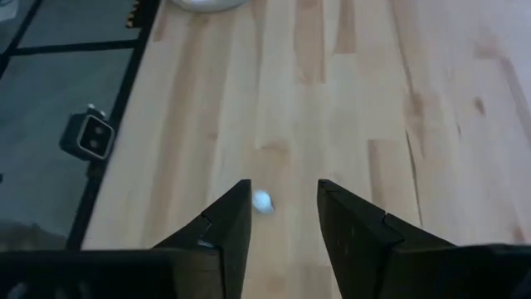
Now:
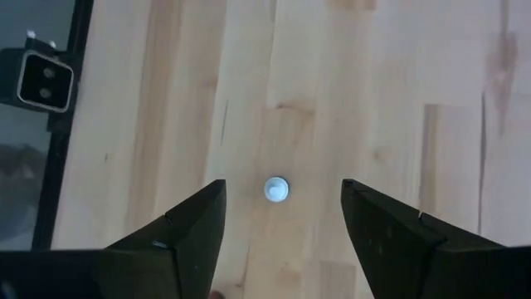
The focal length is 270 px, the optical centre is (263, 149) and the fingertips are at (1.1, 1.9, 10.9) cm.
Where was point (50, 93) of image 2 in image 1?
[96, 144]
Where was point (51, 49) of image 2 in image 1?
[101, 116]
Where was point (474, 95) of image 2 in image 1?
[400, 132]
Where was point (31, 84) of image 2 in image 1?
[86, 137]
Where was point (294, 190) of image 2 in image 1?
[277, 208]
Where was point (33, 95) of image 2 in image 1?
[86, 144]
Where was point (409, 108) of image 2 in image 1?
[356, 143]
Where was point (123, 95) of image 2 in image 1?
[147, 147]
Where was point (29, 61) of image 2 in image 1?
[89, 120]
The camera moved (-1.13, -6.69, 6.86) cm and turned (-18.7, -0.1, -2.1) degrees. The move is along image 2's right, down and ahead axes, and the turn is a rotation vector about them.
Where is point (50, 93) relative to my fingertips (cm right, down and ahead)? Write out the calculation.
Match in image 1: (96, 144)
Lens distortion: small
Without the rotation = (96, 144) rotated by (18.7, 0.1, 2.1) degrees = (88, 45)
Parallax in y = 45 − 93 = -48 px
Pixels from centre = 45 − 149 = -104 px
Depth = (focal length × move down − pixels from centre × move ahead) ÷ parallax = (270 × (-6.69) − (-104) × 6.86) ÷ (-48) = (-1806.3 − (-713.44)) ÷ (-48) = -1092.86 ÷ (-48) = 22.8 cm
Right of the camera ≈ -18.3 cm
Down from the camera ≈ -4.8 cm
From the fingertips = (right, down, depth) − fingertips = (-18.3, -4.8, 22.8) − (1.1, 1.9, 10.9) = (-19.4, -6.7, 11.9) cm
Between the fingers? no
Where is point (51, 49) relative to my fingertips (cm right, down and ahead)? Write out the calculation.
Match in image 1: (101, 116)
Lens distortion: small
Without the rotation = (101, 116) rotated by (18.7, 0.1, 2.1) degrees = (88, 12)
Parallax in x = 88 − 51 = 37 px
Pixels from centre = 88 − 263 = -175 px
Depth = (focal length × move right − pixels from centre × move ahead) ÷ parallax = (270 × (-1.13) − (-175) × 6.86) ÷ 37 = (-305.1 − (-1200.5)) ÷ 37 = 895.4 ÷ 37 = 24.2 cm
Right of the camera ≈ -19.3 cm
Down from the camera ≈ -9.1 cm
From the fingertips = (right, down, depth) − fingertips = (-19.3, -9.1, 24.2) − (1.1, 1.9, 10.9) = (-20.4, -11.0, 13.3) cm
Between the fingers? no
